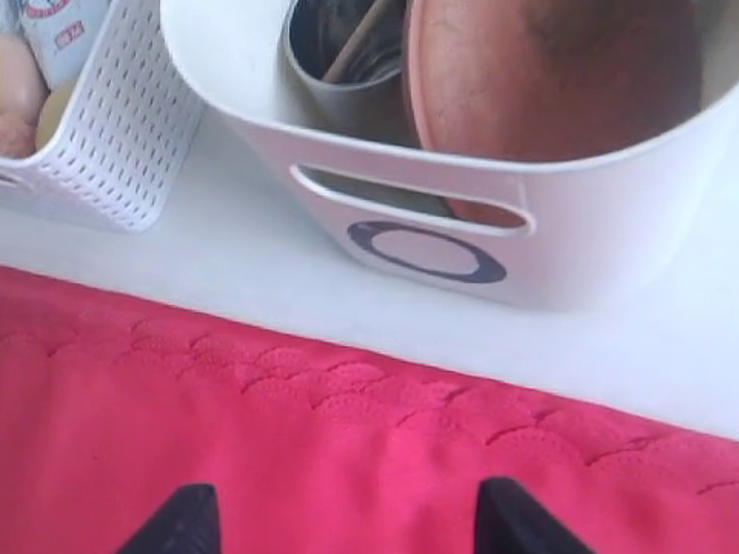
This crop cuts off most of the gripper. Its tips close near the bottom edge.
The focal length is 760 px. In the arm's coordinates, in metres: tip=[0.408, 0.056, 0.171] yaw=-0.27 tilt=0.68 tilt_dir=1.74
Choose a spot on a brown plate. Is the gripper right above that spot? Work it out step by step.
Brown plate: at (555, 63)
Going straight down, the gripper lands at: (489, 531)
Offset right in the image ≈ 0.034 m
Offset up in the image ≈ 0.165 m
Image right, in the arm's axes = (cos(yaw), sin(yaw)) = (cos(-0.27), sin(-0.27)) = (0.964, -0.267)
Image up, in the arm's axes = (-sin(yaw), cos(yaw)) = (0.267, 0.964)
Move = offset right × image right + offset up × image up = 0.034 × (0.964, -0.267) + 0.165 × (0.267, 0.964) = (0.077, 0.150) m
New position = tip + move = (0.408, 0.056) + (0.077, 0.150) = (0.485, 0.206) m
Distance to move = √(0.077² + 0.150²) = 0.169 m
Lined up (within 0.02 m)? 0.169 ≥ 0.02, so no
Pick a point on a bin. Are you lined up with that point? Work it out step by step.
Bin: at (588, 250)
Going straight down, the gripper lands at: (489, 531)
Offset right in the image ≈ 0.042 m
Offset up in the image ≈ 0.085 m
Image right, in the arm's axes = (cos(yaw), sin(yaw)) = (cos(-0.27), sin(-0.27)) = (0.964, -0.267)
Image up, in the arm's axes = (-sin(yaw), cos(yaw)) = (0.267, 0.964)
Move = offset right × image right + offset up × image up = 0.042 × (0.964, -0.267) + 0.085 × (0.267, 0.964) = (0.063, 0.071) m
New position = tip + move = (0.408, 0.056) + (0.063, 0.071) = (0.471, 0.127) m
Distance to move = √(0.063² + 0.071²) = 0.095 m
Lined up (within 0.02 m)? 0.095 ≥ 0.02, so no
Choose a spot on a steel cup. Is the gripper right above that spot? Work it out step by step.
Steel cup: at (350, 57)
Going straight down, the gripper lands at: (489, 531)
Offset right in the image ≈ -0.040 m
Offset up in the image ≈ 0.175 m
Image right, in the arm's axes = (cos(yaw), sin(yaw)) = (cos(-0.27), sin(-0.27)) = (0.964, -0.267)
Image up, in the arm's axes = (-sin(yaw), cos(yaw)) = (0.267, 0.964)
Move = offset right × image right + offset up × image up = -0.040 × (0.964, -0.267) + 0.175 × (0.267, 0.964) = (0.008, 0.179) m
New position = tip + move = (0.408, 0.056) + (0.008, 0.179) = (0.416, 0.235) m
Distance to move = √(0.008² + 0.179²) = 0.179 m
Lined up (within 0.02 m)? 0.179 ≥ 0.02, so no
